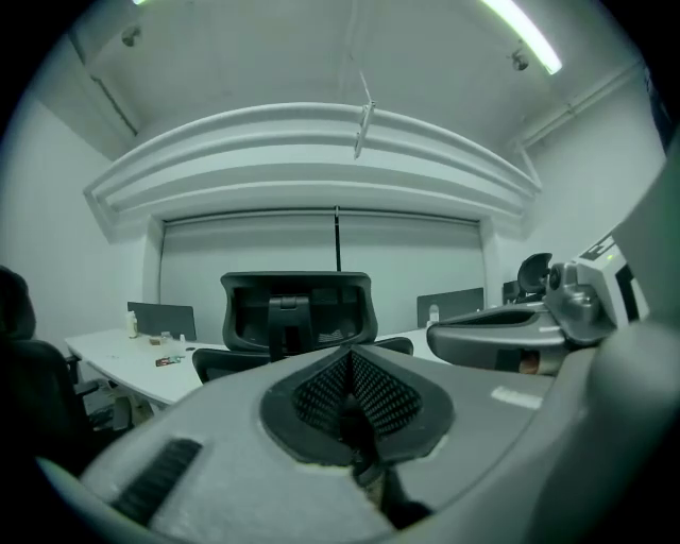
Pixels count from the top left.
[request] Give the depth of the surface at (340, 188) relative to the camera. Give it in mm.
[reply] 1183mm.
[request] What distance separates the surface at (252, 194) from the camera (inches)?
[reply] 42.1in.
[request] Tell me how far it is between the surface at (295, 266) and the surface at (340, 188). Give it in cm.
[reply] 70.7cm.
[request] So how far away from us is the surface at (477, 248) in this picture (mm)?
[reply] 1598mm.
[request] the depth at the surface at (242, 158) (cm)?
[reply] 93.9cm.
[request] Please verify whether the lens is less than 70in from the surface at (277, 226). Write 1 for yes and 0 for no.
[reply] 1
